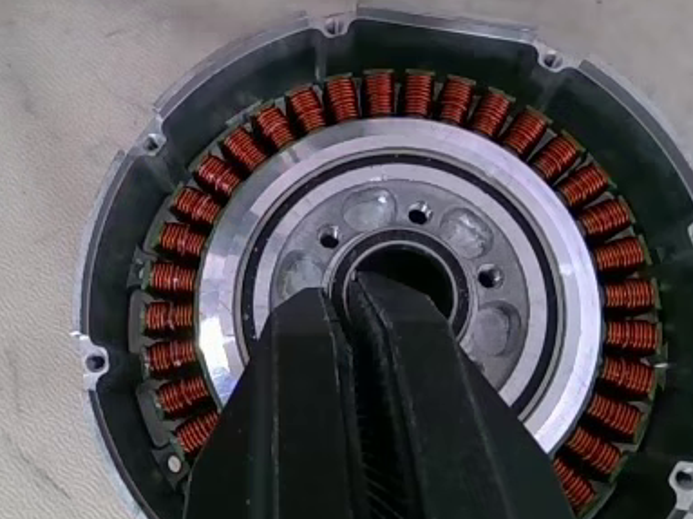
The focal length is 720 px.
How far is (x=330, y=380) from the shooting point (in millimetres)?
69

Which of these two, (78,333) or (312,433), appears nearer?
(312,433)

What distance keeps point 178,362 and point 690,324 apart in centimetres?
7.8

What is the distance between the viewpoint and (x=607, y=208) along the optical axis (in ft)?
0.382

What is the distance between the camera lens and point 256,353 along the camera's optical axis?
2.99 inches

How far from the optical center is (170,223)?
11.6 centimetres

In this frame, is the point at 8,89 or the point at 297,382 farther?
the point at 8,89

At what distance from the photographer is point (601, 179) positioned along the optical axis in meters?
0.117

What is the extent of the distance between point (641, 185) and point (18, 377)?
11.5cm

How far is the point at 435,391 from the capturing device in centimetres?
6.7

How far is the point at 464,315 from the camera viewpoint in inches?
4.32

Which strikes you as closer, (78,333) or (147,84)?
(78,333)

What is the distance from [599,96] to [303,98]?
0.154 feet

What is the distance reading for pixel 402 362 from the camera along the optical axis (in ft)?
0.230

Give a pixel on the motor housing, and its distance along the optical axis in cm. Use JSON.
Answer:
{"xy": [496, 333], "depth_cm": 11.3}

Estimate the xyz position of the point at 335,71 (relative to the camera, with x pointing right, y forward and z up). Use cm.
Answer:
(-0.2, 12.3, 3.2)

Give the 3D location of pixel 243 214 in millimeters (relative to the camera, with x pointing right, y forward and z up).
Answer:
(-17, 114, 7)
